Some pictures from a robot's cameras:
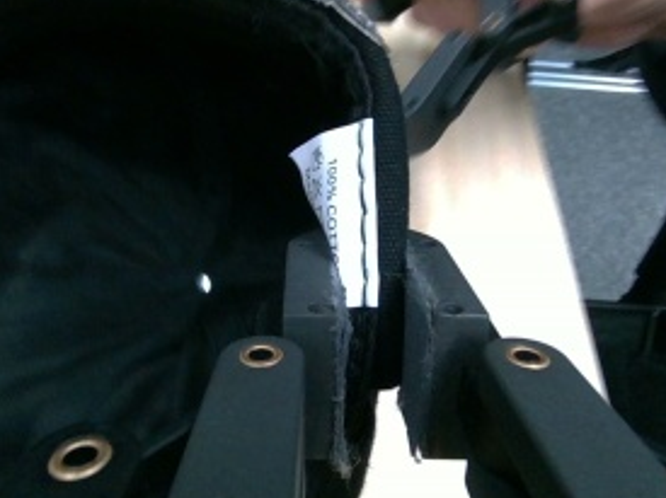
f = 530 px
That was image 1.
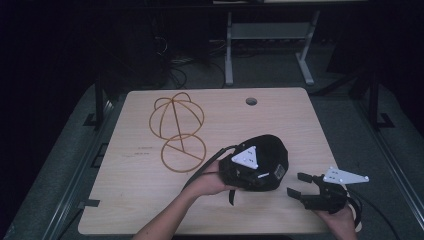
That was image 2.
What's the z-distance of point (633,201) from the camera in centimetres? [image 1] approximately 111.7 centimeters
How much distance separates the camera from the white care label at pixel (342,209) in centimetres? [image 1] approximately 9.2 centimeters
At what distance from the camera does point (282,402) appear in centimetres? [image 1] approximately 6.2 centimeters
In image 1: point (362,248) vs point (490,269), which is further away point (490,269)
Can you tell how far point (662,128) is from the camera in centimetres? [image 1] approximately 124.7 centimeters
